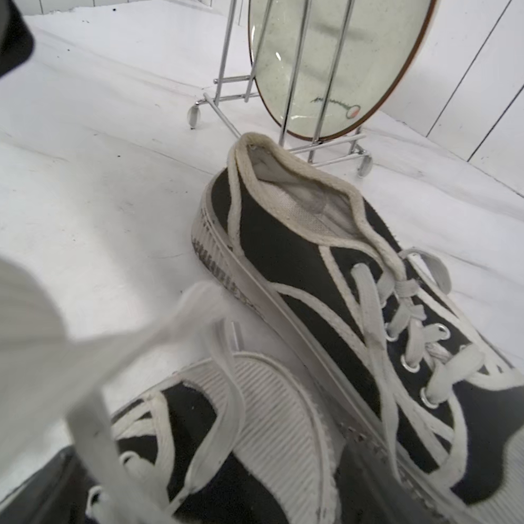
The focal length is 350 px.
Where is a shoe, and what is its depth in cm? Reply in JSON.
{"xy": [423, 392], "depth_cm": 15.5}
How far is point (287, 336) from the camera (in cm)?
20.2
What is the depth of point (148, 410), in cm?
14.1
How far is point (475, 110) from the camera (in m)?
0.376
